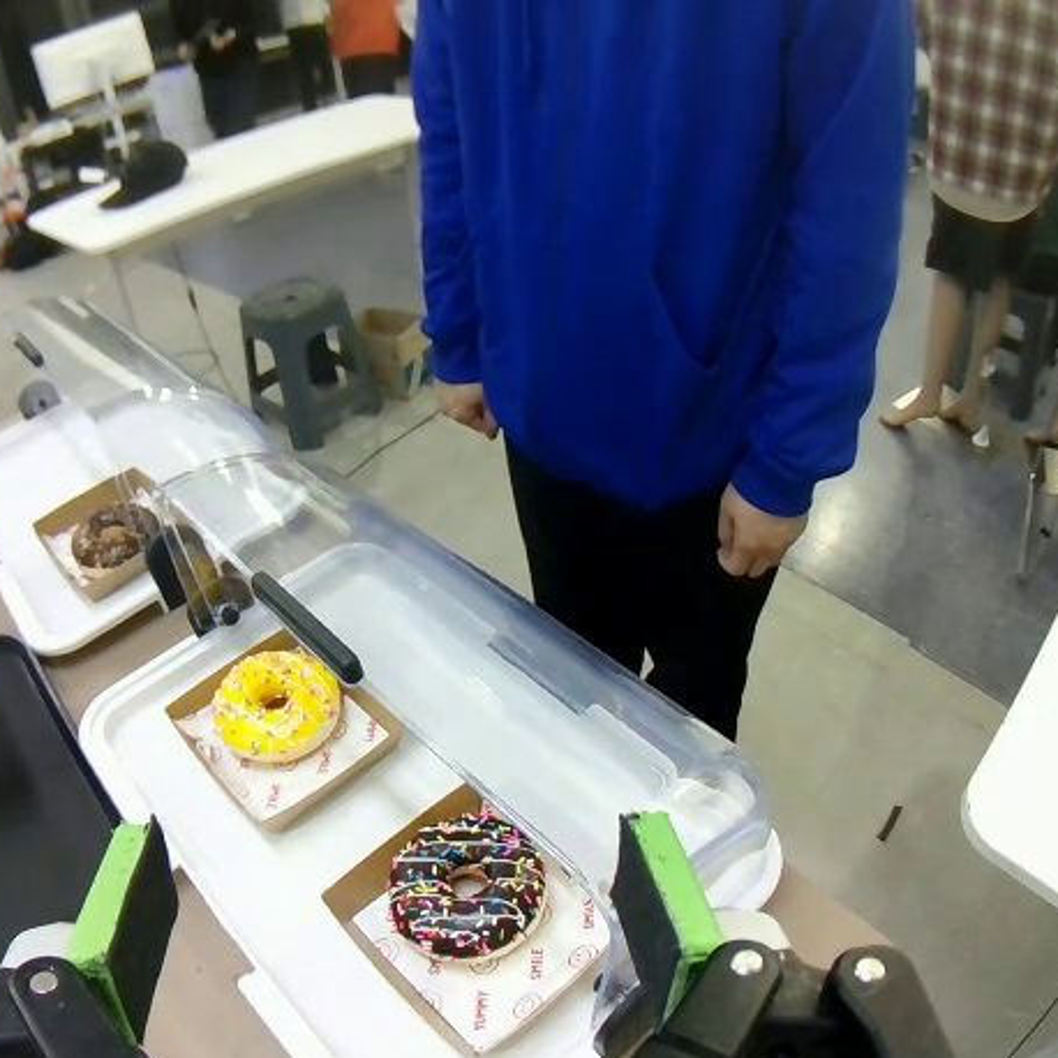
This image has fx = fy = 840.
nearer to lens (the dark sprinkled donut seen at [483, 848] / the yellow donut seen at [278, 703]) - The dark sprinkled donut
breadth of the yellow donut seen at [278, 703] - 96 mm
the dark sprinkled donut seen at [483, 848] est. width - 91 mm
estimated 3D distance, the dark sprinkled donut seen at [483, 848] to the yellow donut seen at [278, 703] - 205 mm
